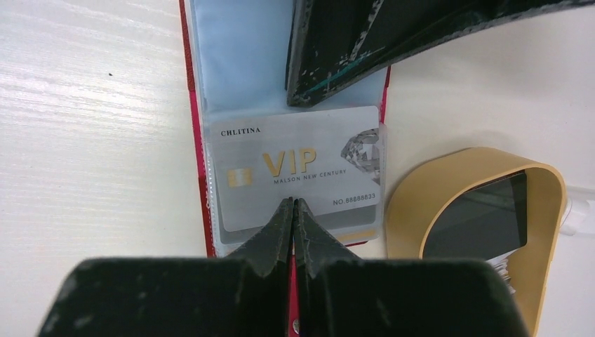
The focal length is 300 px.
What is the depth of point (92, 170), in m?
0.143
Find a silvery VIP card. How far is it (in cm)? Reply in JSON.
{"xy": [304, 154], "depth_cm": 14.9}
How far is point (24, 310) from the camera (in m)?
0.159
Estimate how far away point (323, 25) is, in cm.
10.7
